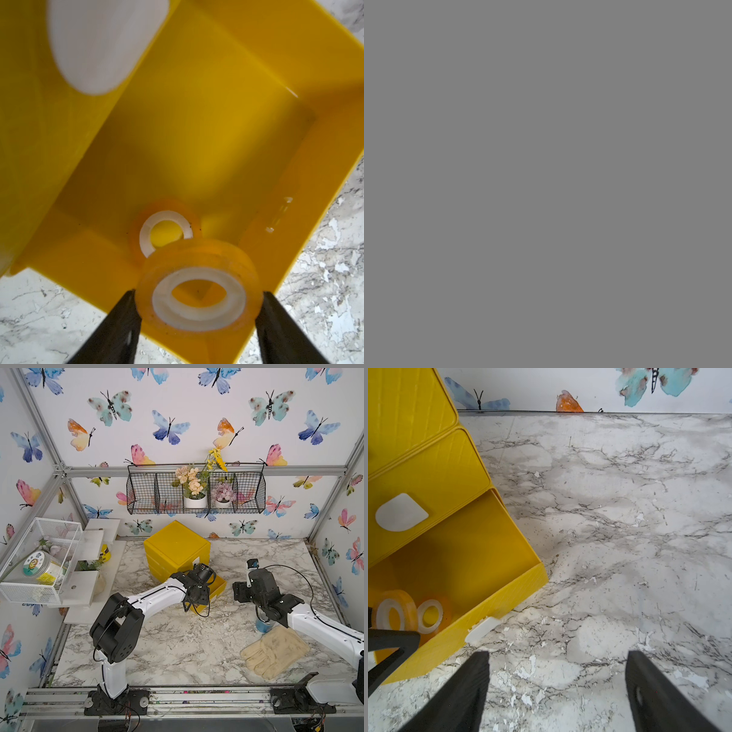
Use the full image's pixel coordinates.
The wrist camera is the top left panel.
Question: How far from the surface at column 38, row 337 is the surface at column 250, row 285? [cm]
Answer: 18.6 cm.

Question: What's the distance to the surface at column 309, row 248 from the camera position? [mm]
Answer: 169 mm.

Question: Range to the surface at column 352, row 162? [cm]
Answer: 10.0 cm.

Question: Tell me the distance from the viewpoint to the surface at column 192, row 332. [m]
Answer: 0.086 m.

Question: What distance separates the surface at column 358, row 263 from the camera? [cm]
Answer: 16.9 cm.

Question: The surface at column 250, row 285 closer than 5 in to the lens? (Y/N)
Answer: Y.

